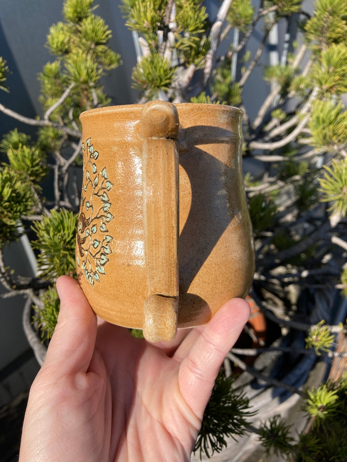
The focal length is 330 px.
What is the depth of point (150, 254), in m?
0.153
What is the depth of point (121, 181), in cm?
17.2
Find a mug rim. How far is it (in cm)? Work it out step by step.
Position in the image: (139, 106)
Endpoints: (81, 112), (239, 108)
Size in the image = sqrt((239 - 81)**2 + (112 - 108)**2) = 158 px
Physical size ~ 7.8 cm
Distance from the camera = focal length * physical size / size in the image = 330 * 7.8 / 158 = 16.3 cm
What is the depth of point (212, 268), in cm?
17.6
